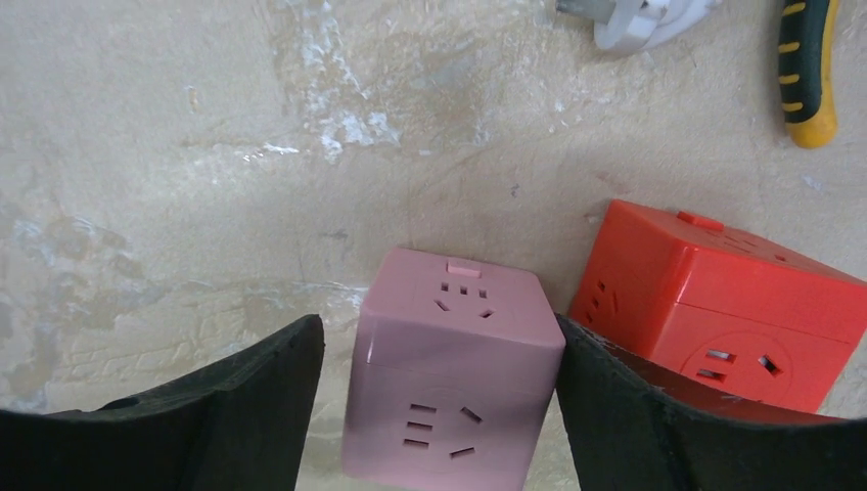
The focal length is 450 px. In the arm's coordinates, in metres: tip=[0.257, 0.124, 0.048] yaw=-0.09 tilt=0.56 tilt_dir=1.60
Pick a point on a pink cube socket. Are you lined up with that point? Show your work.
Pink cube socket: at (459, 352)
Going straight down, the gripper lands at: (435, 329)
Error right in the picture ≈ 0.009 m
Error up in the picture ≈ 0.006 m (measured in the arm's xy plane; from this camera angle, the point appears below the landing spot)
Picture right, in the arm's axes = (cos(yaw), sin(yaw)) = (cos(-0.09), sin(-0.09)) = (0.996, -0.090)
Picture up, in the arm's axes = (-sin(yaw), cos(yaw)) = (0.090, 0.996)
Move = error right * picture right + error up * picture up = 0.009 * (0.996, -0.090) + 0.006 * (0.090, 0.996) = (0.010, 0.005) m
New position = tip + move = (0.257, 0.124) + (0.010, 0.005) = (0.267, 0.129) m
Length of the move = sqrt(0.010^2 + 0.005^2) = 0.011 m
Lined up (within 0.02 m)? 0.011 < 0.02, so yes
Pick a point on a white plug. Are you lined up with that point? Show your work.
White plug: at (636, 23)
Going straight down, the gripper lands at: (435, 329)
Error right in the picture ≈ 0.055 m
Error up in the picture ≈ 0.093 m
Picture right, in the arm's axes = (cos(yaw), sin(yaw)) = (cos(-0.09), sin(-0.09)) = (0.996, -0.090)
Picture up, in the arm's axes = (-sin(yaw), cos(yaw)) = (0.090, 0.996)
Move = error right * picture right + error up * picture up = 0.055 * (0.996, -0.090) + 0.093 * (0.090, 0.996) = (0.063, 0.088) m
New position = tip + move = (0.257, 0.124) + (0.063, 0.088) = (0.320, 0.212) m
Length of the move = sqrt(0.063^2 + 0.088^2) = 0.108 m
Lined up (within 0.02 m)? 0.108 >= 0.02, so no
